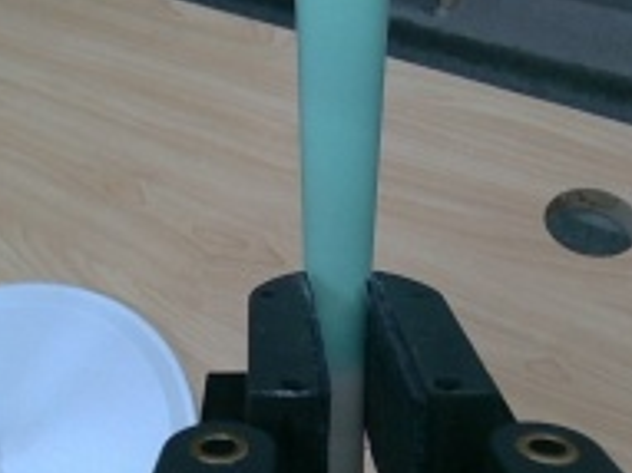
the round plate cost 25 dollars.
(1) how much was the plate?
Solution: 25 dollars
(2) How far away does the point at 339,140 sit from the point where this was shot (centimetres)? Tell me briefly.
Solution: Close to 9.0 centimeters.
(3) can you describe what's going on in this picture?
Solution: a black gripper is holding a long, smooth stick-like object upright over a surface with a wood grain pattern. part of a round, plate-like item shows at the lower left, and there's a round hole in the surface on the right. a dark grey edge runs across the top right.
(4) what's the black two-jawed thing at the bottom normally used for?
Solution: it's a gripper, used for grabbing and holding objects.
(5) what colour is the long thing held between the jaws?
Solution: it's mostly teal, a soft blue-green.
